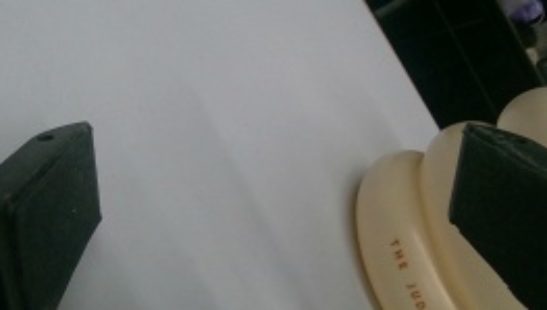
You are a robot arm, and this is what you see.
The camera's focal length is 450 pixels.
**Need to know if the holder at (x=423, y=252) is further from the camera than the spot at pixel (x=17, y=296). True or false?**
true

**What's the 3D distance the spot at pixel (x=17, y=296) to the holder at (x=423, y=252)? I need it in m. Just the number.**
0.15

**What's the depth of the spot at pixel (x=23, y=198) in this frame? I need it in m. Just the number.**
0.06

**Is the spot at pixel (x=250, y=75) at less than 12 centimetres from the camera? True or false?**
false

